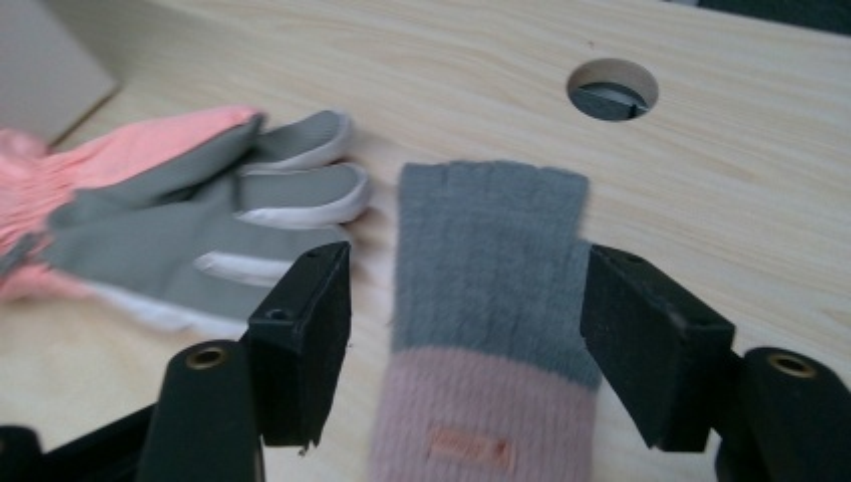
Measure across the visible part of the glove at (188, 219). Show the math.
Physical size ≈ 13.5 cm
Opposite edges: (50, 213), (338, 226)
Size in pixels = √((338 − 50)² + (226 − 213)²) = 288 px
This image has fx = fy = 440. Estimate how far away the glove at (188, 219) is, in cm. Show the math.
Depth = focal length × physical size ÷ size in pixels = 440 × 13.5 ÷ 288 = 20.6 cm
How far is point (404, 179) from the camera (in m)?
0.236
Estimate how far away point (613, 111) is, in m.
0.252
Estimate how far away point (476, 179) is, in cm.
23.0
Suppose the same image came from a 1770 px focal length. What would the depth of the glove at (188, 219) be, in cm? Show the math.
Depth = focal length × physical size ÷ size in pixels = 1770 × 13.5 ÷ 288 = 83.0 cm
